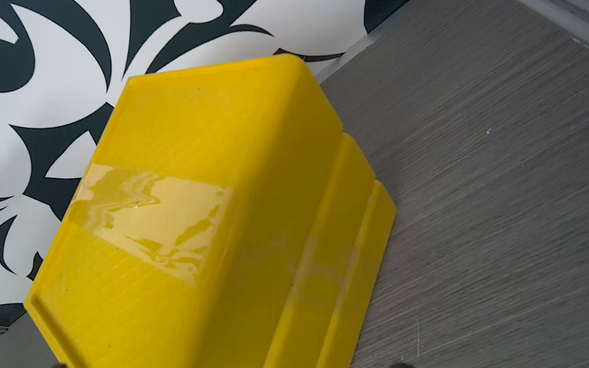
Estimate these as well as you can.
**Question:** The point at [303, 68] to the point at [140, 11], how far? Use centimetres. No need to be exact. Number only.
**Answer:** 28

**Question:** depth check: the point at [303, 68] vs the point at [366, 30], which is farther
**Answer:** point at [366, 30]

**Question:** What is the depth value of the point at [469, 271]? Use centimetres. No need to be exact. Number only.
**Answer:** 31

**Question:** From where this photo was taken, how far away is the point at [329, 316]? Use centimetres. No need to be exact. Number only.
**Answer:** 26

